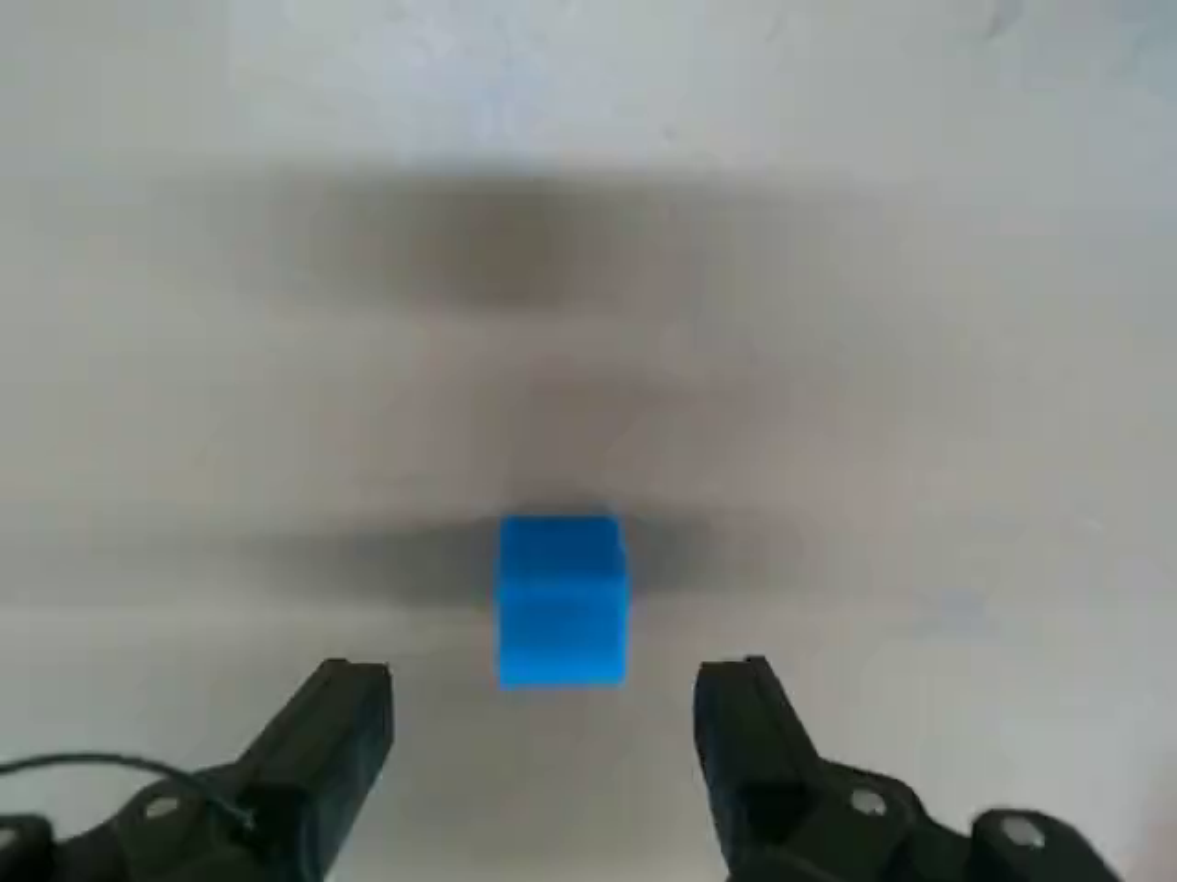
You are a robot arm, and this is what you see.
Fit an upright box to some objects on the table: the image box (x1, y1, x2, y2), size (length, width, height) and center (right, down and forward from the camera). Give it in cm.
blue cube: [497, 514, 629, 689], [3.6, 3.5, 3.7], [-0.8, 4.5, 21.0] cm

